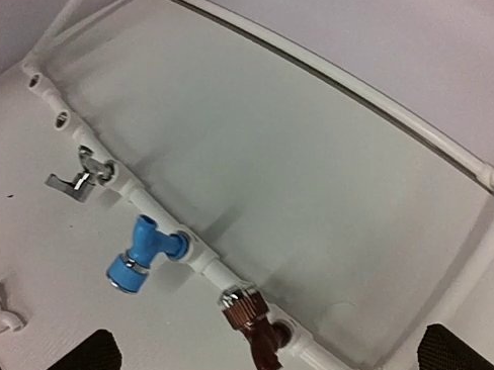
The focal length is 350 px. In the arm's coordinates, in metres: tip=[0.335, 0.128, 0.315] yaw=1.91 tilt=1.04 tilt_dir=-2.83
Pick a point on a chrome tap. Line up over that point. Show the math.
Chrome tap: at (95, 172)
Spot straight below the gripper: (259, 367)
Error right in the image ≈ -0.212 m
Error up in the image ≈ 0.221 m
Image right, in the arm's axes = (cos(yaw), sin(yaw)) = (cos(1.91), sin(1.91)) = (-0.333, 0.943)
Image up, in the arm's axes = (-sin(yaw), cos(yaw)) = (-0.943, -0.333)
Move = error right * image right + error up * image up = -0.212 * (-0.333, 0.943) + 0.221 * (-0.943, -0.333) = (-0.138, -0.274) m
Target = tip + move = (0.335, 0.128) + (-0.138, -0.274) = (0.197, -0.146) m
Length of the move = sqrt((-0.138)^2 + (-0.274)^2) = 0.307 m
Lined up before moving (within 0.02 m)? 0.307 >= 0.02, so no
